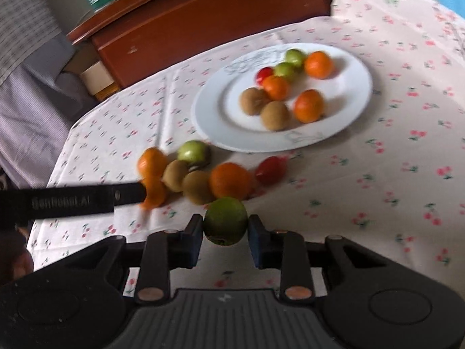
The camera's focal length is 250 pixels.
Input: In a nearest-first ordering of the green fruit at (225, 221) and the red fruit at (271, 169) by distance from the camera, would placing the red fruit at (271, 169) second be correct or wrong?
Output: correct
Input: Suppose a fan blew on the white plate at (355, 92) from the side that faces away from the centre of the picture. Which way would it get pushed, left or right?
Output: left
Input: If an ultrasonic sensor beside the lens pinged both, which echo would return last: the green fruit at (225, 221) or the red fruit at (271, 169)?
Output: the red fruit
